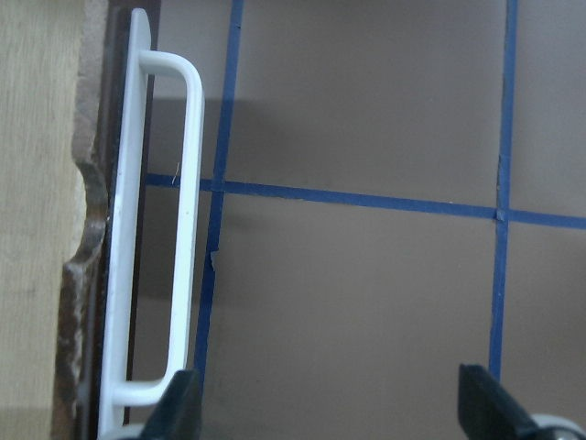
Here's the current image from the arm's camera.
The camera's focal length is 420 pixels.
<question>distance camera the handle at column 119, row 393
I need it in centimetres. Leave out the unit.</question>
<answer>19.3</answer>
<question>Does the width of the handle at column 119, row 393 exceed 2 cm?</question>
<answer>yes</answer>
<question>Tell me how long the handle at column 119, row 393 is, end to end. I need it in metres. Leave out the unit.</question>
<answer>0.166</answer>
